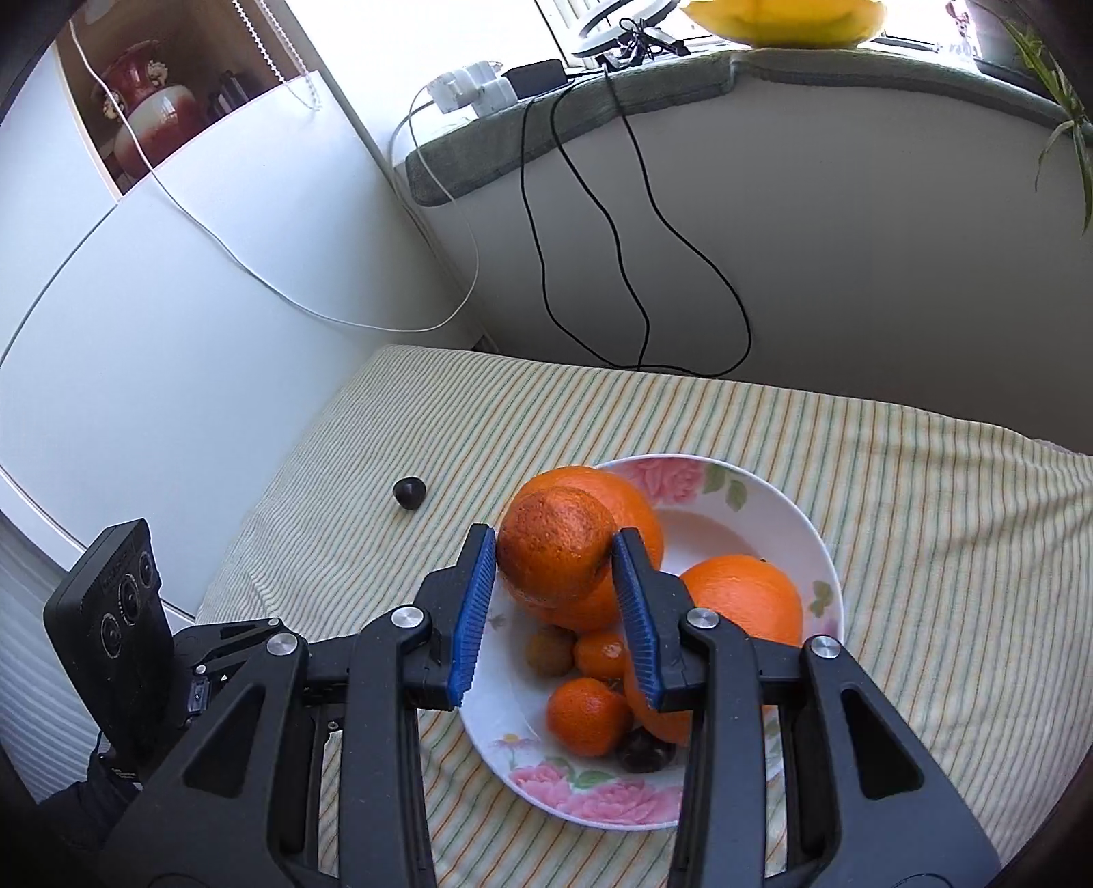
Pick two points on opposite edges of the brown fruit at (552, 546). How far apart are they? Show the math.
Physical size ≈ 3.6 cm
Edge pixels: (542, 606), (564, 487)
Apparent size = √((564 - 542)² + (606 - 487)²) = 121 px
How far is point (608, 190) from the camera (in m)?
0.335
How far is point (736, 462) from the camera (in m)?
0.218
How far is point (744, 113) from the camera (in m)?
0.224
